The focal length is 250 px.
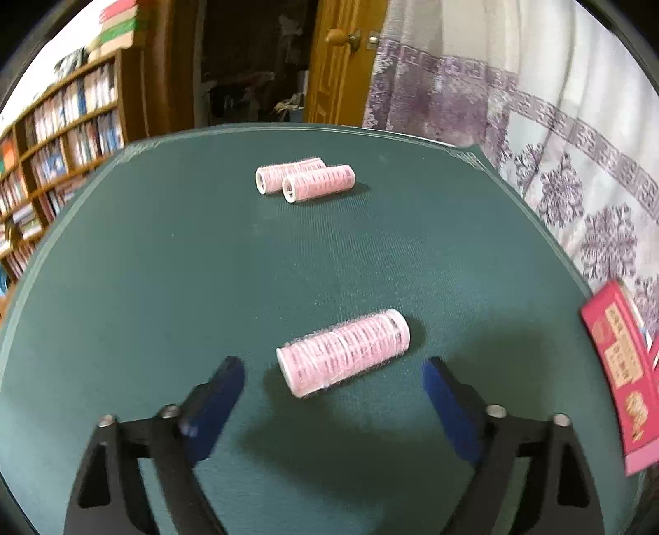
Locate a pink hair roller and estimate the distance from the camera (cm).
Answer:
[344,352], 12.5 cm

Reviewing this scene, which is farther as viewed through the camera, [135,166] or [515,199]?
[515,199]

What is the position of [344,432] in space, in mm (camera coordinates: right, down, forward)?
(6, 76, 119)

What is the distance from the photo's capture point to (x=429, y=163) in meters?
0.364

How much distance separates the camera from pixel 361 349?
12.8cm

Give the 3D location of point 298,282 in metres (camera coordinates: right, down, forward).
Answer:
(-0.024, -0.005, 0.176)

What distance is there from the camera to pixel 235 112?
2289 mm

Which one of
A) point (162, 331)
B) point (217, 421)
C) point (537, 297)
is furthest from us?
point (537, 297)

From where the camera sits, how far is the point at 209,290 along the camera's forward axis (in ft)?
0.529

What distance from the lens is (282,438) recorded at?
113 mm

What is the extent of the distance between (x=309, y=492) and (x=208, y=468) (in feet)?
0.176

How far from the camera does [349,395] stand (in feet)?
0.435

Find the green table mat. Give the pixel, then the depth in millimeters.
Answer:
[165,288], 156 millimeters

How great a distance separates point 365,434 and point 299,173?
21.9cm

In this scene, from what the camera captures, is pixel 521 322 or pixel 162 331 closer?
pixel 162 331

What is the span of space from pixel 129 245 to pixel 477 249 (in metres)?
0.345

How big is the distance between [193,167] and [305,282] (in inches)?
9.29

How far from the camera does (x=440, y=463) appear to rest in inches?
4.34

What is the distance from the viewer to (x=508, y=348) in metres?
0.164
